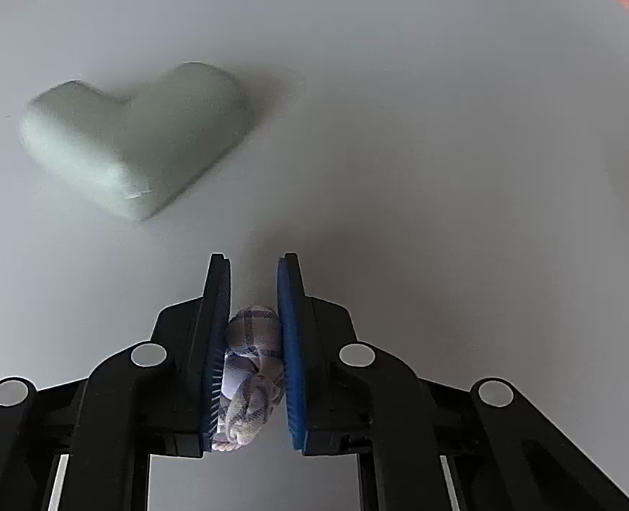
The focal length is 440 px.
* **depth excess of the spot at pixel (x=586, y=133) over the spot at pixel (x=321, y=202):** 35 mm
* **depth excess of the spot at pixel (x=618, y=283) over the spot at pixel (x=39, y=299):** 27 mm
* **real distance the spot at pixel (x=321, y=202) to the spot at pixel (x=509, y=252):** 73 mm
* **the spot at pixel (x=509, y=252) camera range:** 156 mm
